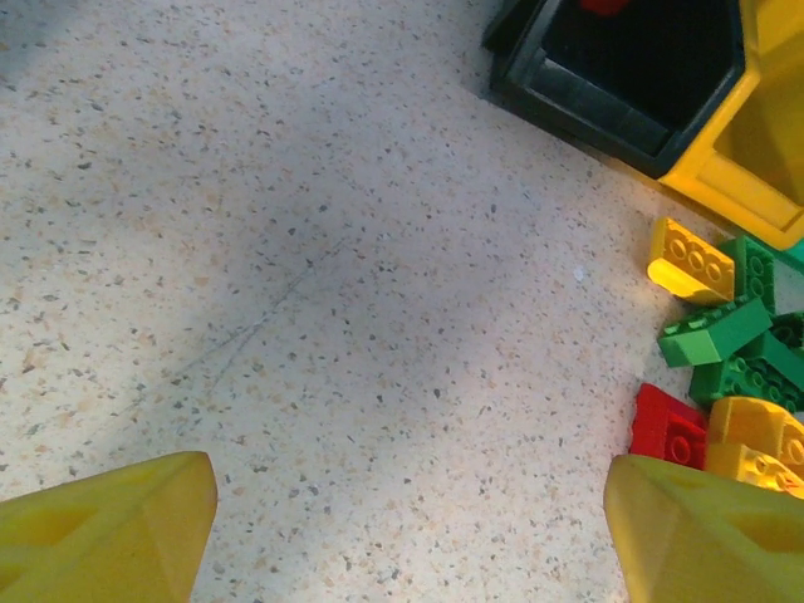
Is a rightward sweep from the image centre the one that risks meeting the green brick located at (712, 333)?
yes

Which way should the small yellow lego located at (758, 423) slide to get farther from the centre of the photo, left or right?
right

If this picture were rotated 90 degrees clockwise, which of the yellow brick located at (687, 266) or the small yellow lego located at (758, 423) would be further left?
the small yellow lego

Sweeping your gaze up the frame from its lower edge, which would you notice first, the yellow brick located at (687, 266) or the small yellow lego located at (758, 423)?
the small yellow lego

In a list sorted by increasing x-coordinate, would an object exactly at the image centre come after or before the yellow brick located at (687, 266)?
before

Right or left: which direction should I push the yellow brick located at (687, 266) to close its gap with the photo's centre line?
left

